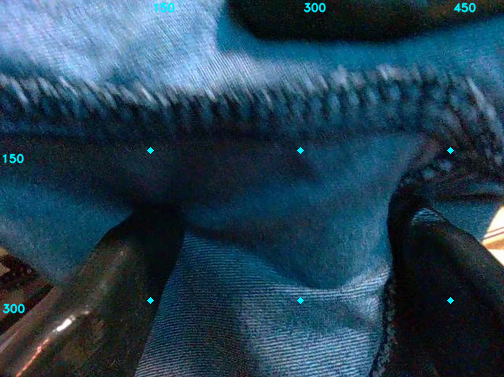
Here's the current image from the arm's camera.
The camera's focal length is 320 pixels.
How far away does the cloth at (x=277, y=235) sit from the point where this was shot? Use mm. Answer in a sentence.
The cloth at (x=277, y=235) appears at a camera distance of 82mm.
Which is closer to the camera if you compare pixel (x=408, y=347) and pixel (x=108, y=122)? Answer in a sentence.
Looking at pixel (x=408, y=347) and pixel (x=108, y=122), what sits nearer the lens is pixel (x=108, y=122).
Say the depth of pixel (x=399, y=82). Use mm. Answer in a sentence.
Along the camera's viewing axis, pixel (x=399, y=82) is 57mm out.
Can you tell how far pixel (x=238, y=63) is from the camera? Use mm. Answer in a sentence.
The range from the camera to pixel (x=238, y=63) is 61mm.
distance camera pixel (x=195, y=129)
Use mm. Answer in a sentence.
The camera's distance to pixel (x=195, y=129) comes out to 64mm.
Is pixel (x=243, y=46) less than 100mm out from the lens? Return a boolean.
true
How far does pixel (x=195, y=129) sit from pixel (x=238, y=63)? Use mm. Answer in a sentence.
A string stretched from pixel (x=238, y=63) to pixel (x=195, y=129) would measure 15mm.
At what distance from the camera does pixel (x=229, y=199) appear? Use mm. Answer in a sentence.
The distance from the camera to pixel (x=229, y=199) is 81mm.
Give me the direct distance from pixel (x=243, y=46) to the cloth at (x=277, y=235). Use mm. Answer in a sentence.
Measured in 3D, the distance from pixel (x=243, y=46) to the cloth at (x=277, y=235) is 45mm.
